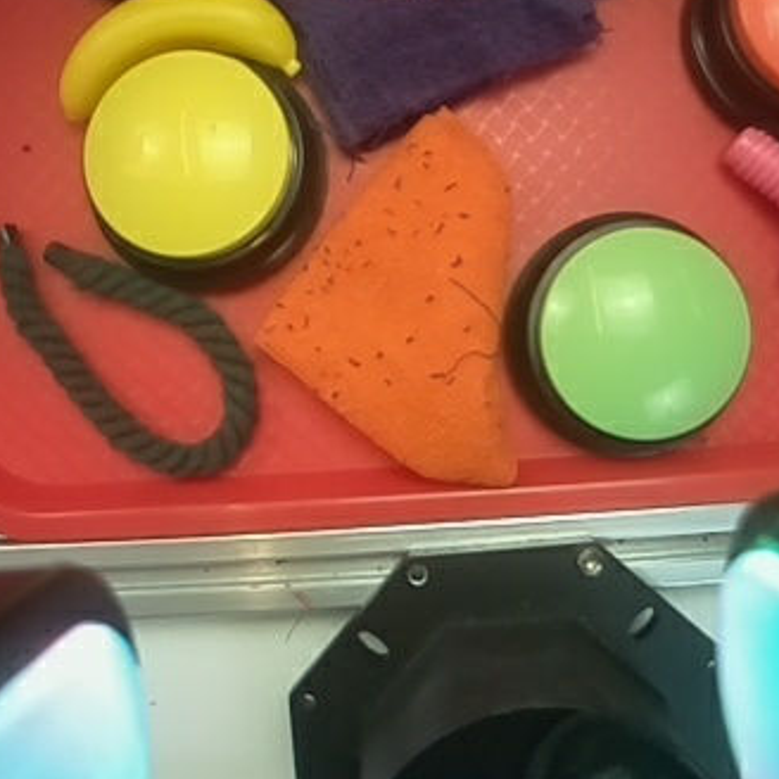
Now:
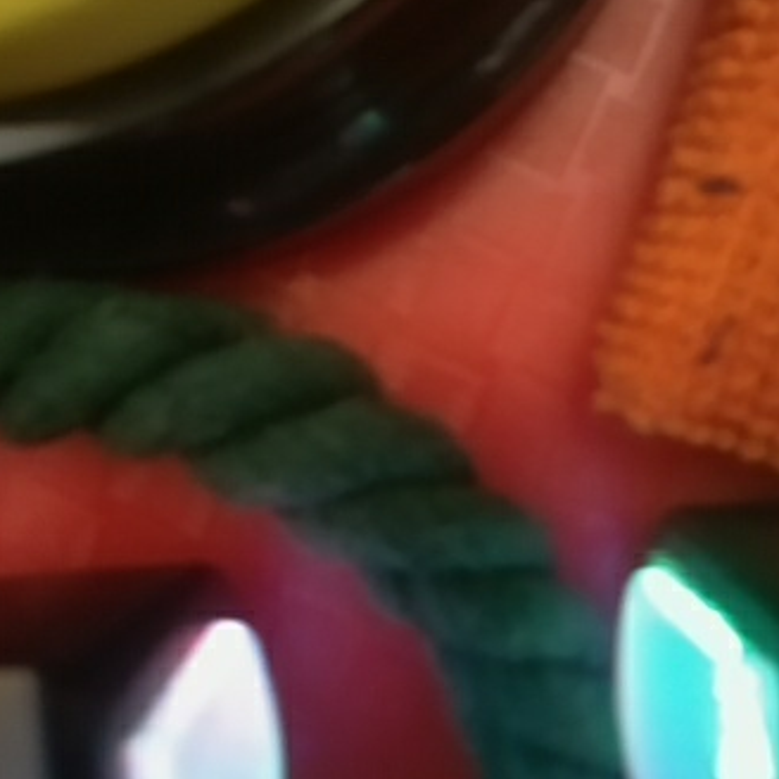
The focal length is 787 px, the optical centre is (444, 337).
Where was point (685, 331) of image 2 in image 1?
[271, 327]
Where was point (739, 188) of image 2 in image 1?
[286, 306]
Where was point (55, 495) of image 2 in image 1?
[140, 328]
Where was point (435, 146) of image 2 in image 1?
[245, 282]
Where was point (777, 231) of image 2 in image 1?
[289, 315]
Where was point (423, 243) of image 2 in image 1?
[239, 299]
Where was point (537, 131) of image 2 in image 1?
[269, 284]
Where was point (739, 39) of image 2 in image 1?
[296, 282]
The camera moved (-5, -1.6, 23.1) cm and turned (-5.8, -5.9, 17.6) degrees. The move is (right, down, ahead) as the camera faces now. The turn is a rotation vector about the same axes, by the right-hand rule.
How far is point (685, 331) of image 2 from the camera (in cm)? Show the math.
Match in image 1: (271, 327)
Lens distortion: small
Without the rotation = (271, 327) rotated by (5.8, 5.9, -17.6) degrees = (346, 289)
Parallax in x = 346 - 685 = -339 px
Pixels from centre = 346 - 444 = -98 px
Depth = (focal length * move right - pixels from centre * move ahead) / parallax = (787 * (-5) - (-98) * 23.1) / (-339) = (-3935 - (-2263.8)) / (-339) = -1671.2 / (-339) = 4.9 cm
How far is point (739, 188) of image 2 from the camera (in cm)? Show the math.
Match in image 1: (286, 306)
Lens distortion: small
Without the rotation = (286, 306) rotated by (5.8, 5.9, -17.6) degrees = (353, 265)
Parallax in x = 353 - 739 = -386 px
Pixels from centre = 353 - 444 = -91 px
Depth = (focal length * move right - pixels from centre * move ahead) / parallax = (787 * (-5) - (-91) * 23.1) / (-386) = (-3935 - (-2102.1)) / (-386) = -1832.9 / (-386) = 4.7 cm
